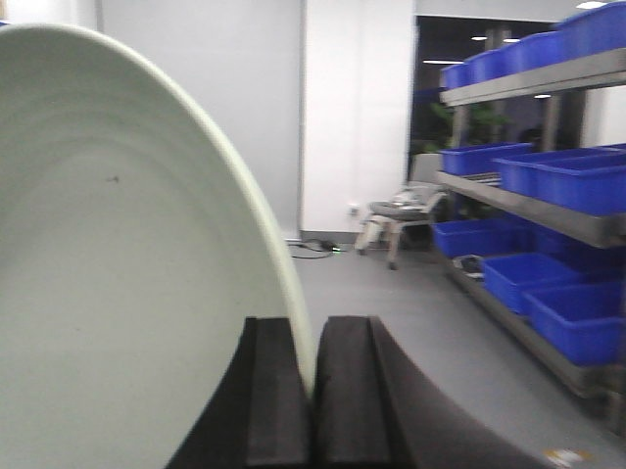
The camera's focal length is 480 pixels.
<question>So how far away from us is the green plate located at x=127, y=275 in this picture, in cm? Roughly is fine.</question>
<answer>Roughly 16 cm</answer>
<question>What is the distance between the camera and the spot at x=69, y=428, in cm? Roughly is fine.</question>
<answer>Roughly 16 cm</answer>
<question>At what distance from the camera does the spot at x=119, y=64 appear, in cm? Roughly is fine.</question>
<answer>Roughly 13 cm</answer>
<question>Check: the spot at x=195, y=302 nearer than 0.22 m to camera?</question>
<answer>Yes</answer>
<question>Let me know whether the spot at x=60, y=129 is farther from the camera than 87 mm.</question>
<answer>Yes</answer>
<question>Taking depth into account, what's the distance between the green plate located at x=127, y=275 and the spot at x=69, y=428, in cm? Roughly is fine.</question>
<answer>Roughly 5 cm</answer>
